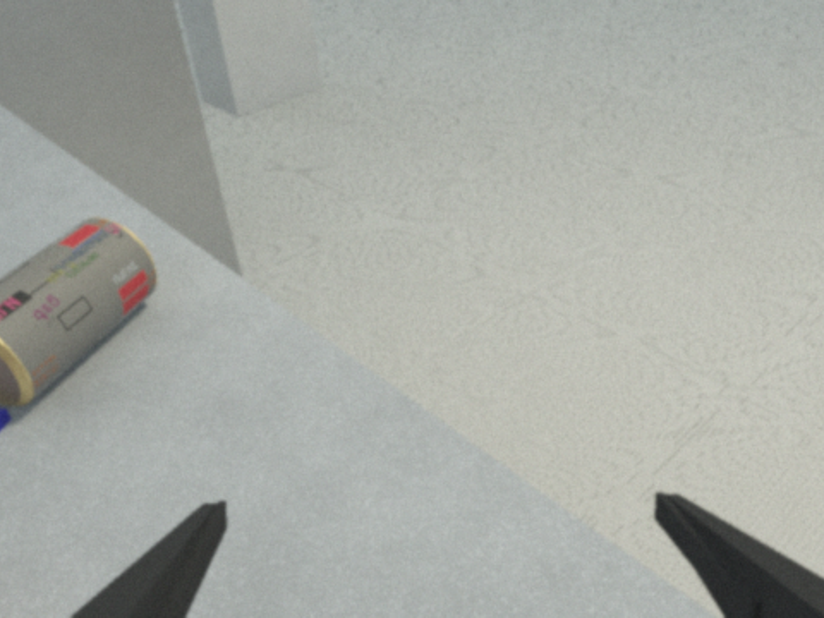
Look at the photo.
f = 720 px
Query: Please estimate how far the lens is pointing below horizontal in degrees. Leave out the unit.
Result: 37
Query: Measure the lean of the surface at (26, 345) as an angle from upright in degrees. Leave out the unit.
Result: 23
